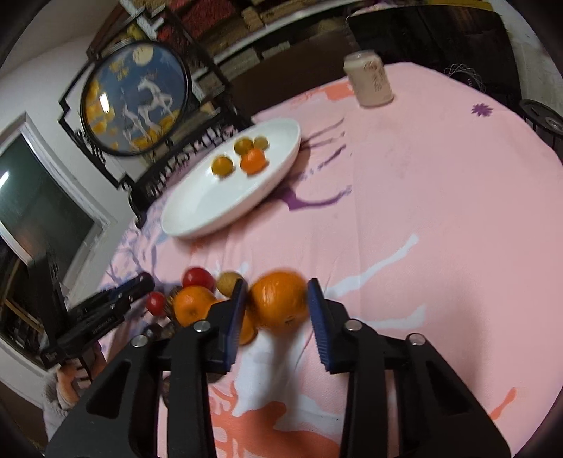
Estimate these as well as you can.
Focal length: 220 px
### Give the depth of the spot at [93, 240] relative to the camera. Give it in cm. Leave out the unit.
102.0

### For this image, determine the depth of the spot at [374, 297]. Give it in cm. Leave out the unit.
12.3

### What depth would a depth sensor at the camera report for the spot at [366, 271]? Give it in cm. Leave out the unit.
13.7

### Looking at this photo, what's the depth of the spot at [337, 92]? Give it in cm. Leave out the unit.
39.4

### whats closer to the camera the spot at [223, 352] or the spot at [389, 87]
spot at [223, 352]

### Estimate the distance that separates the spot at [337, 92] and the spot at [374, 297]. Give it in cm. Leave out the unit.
44.5

